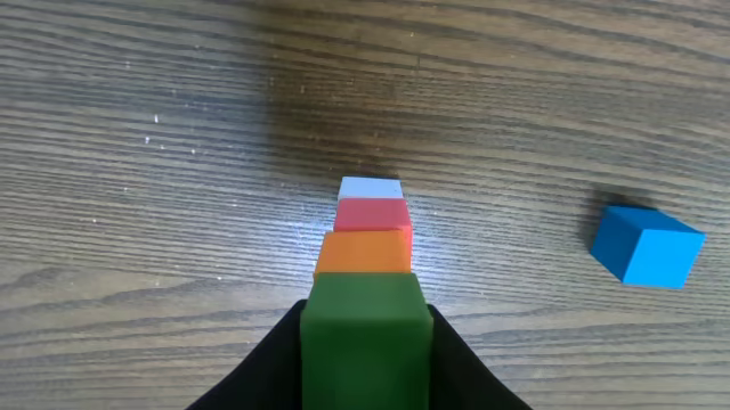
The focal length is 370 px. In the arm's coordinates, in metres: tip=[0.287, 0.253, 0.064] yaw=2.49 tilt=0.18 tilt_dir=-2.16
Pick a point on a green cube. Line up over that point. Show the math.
Green cube: at (365, 325)
Spot straight below the gripper: (364, 323)
Gap right in the image: about 0.000 m
Gap up in the image: about 0.013 m
Image right, in the arm's axes = (cos(yaw), sin(yaw)) = (cos(2.49), sin(2.49)) = (-0.795, 0.606)
Image up, in the arm's axes = (-sin(yaw), cos(yaw)) = (-0.606, -0.795)
Move = gap right * image right + gap up * image up = 0.000 * (-0.795, 0.606) + 0.013 * (-0.606, -0.795) = (-0.008, -0.010) m
Target = tip + move = (0.287, 0.253) + (-0.008, -0.010) = (0.279, 0.243) m
Distance to move = sqrt((-0.008)^2 + (-0.010)^2) = 0.013 m
Lined up before the move (within 0.02 m)? 0.013 < 0.02, so yes
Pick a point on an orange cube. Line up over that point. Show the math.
Orange cube: at (364, 253)
Spot straight below the gripper: (364, 323)
Gap right in the image: about -0.001 m
Gap up in the image: about 0.014 m
Image right, in the arm's axes = (cos(yaw), sin(yaw)) = (cos(2.49), sin(2.49)) = (-0.795, 0.606)
Image up, in the arm's axes = (-sin(yaw), cos(yaw)) = (-0.606, -0.795)
Move = gap right * image right + gap up * image up = -0.001 * (-0.795, 0.606) + 0.014 * (-0.606, -0.795) = (-0.008, -0.012) m
Target = tip + move = (0.287, 0.253) + (-0.008, -0.012) = (0.279, 0.241) m
Distance to move = sqrt((-0.008)^2 + (-0.012)^2) = 0.014 m
Lined up before the move (within 0.02 m)? 0.014 < 0.02, so yes
